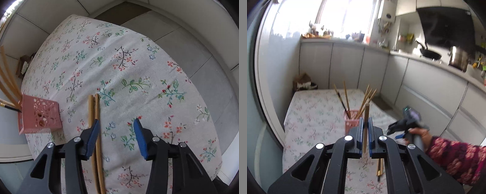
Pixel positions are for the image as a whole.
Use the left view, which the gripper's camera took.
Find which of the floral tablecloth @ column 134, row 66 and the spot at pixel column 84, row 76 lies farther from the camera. the spot at pixel column 84, row 76
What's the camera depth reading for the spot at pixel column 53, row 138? 18.4 cm
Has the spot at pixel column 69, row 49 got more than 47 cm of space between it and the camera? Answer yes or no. no
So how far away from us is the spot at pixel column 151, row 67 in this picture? 13.6 cm
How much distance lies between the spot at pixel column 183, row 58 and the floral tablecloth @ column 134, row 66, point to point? 44.5 cm
